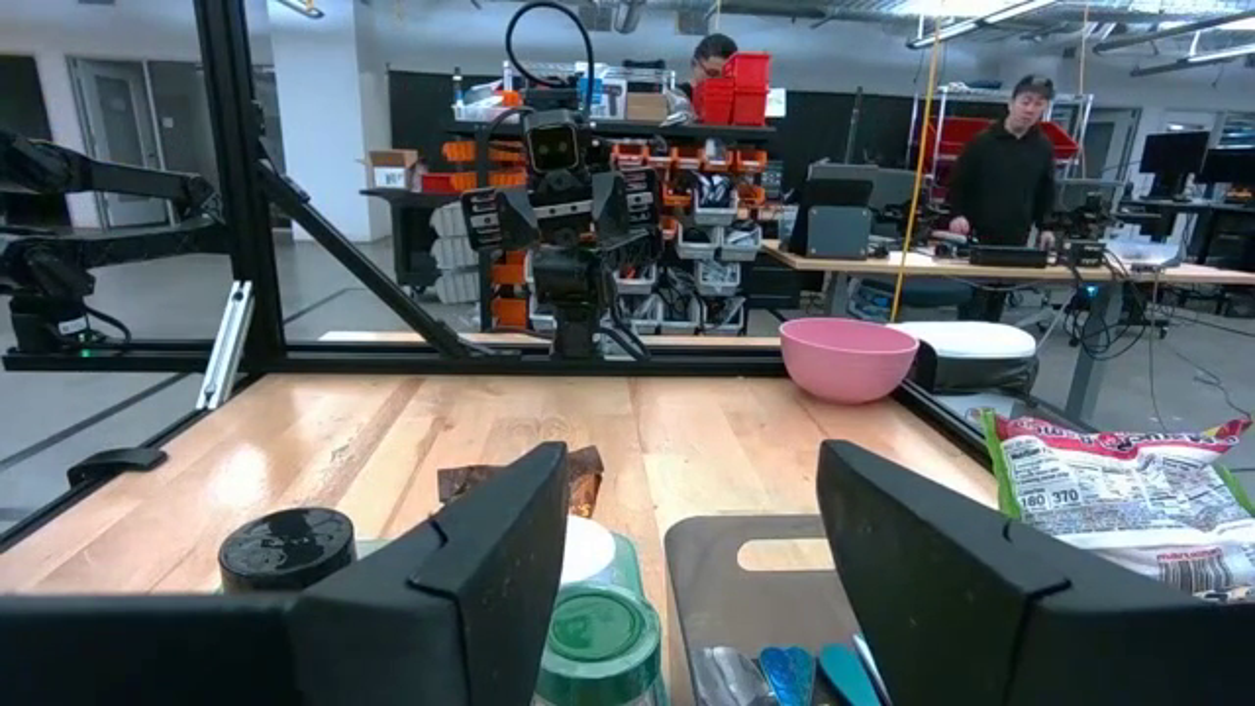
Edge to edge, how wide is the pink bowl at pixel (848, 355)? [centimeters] About 13.1 cm.
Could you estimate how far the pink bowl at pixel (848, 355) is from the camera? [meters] Looks like 0.654 m.
